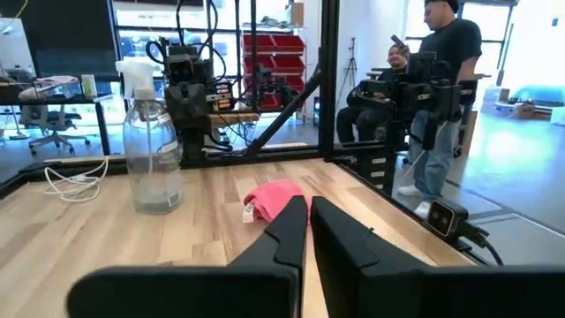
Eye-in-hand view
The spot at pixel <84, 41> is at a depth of 3902 millimeters.
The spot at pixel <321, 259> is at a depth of 88 millimeters.
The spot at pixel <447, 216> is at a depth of 431 millimeters.
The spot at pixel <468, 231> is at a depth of 407 millimeters.
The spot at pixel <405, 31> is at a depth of 4024 millimeters.
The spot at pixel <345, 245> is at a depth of 68 millimeters.
